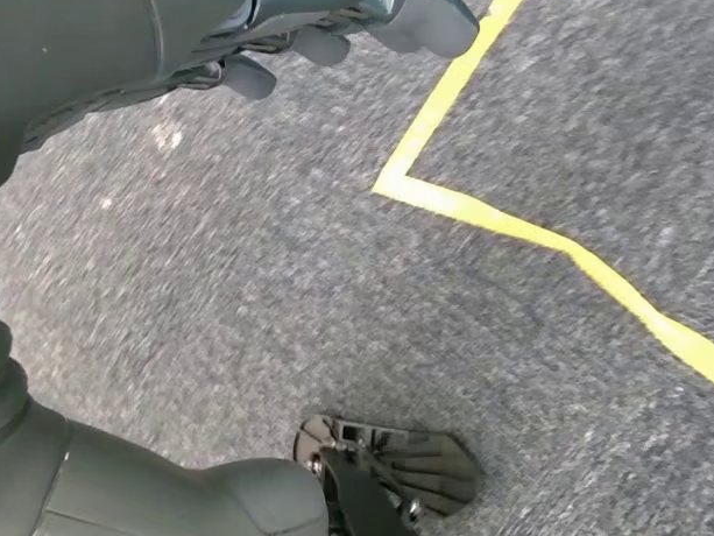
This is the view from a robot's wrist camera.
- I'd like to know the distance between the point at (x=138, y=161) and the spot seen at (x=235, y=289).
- I get 24.0 centimeters.
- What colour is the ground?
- The ground is grey.
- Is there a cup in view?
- No, there is no cup in view.
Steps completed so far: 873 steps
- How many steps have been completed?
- 873 steps have been completed.
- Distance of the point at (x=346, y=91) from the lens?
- Estimated at 51.2 centimeters.
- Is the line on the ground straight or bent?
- The line on the ground is bent.
